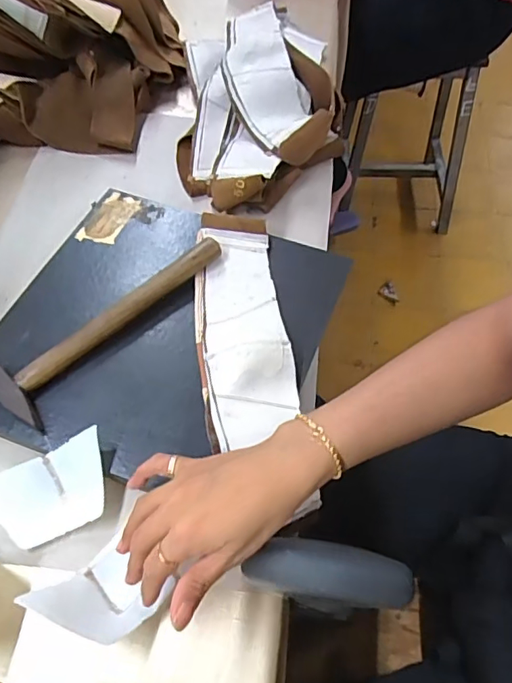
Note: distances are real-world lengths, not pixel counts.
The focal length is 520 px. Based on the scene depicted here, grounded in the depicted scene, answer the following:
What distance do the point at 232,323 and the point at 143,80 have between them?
15.98 inches

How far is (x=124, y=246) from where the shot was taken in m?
0.57

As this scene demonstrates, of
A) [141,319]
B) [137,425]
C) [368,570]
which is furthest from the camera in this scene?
[141,319]

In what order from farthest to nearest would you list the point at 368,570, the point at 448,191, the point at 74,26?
the point at 448,191, the point at 74,26, the point at 368,570

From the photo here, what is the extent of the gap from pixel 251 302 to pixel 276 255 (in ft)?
0.24

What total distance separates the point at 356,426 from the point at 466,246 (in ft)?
4.44

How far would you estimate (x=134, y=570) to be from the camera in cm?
37.6

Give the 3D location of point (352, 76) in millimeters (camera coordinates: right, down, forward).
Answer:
(211, -577, 1138)

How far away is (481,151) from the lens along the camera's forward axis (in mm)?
1659

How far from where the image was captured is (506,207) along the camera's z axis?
162.9 centimetres

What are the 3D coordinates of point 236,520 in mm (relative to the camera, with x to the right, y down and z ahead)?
(-12, 117, 335)

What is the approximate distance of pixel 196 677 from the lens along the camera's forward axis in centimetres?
37.7

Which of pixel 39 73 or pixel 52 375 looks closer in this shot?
pixel 52 375

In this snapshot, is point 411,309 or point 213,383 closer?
point 213,383

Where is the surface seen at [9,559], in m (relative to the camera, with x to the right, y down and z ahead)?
(-0.198, 0.176, 0.422)

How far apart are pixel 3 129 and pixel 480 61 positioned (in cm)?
103.1

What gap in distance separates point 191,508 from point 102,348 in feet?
0.70

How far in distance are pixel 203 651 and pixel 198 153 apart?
1.783 feet

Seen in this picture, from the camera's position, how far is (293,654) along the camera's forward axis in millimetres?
555

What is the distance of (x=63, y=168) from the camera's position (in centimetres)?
67.0

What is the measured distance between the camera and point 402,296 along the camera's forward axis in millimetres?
1447

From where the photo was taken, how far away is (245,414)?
45.4cm

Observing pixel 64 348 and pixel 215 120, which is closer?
pixel 64 348
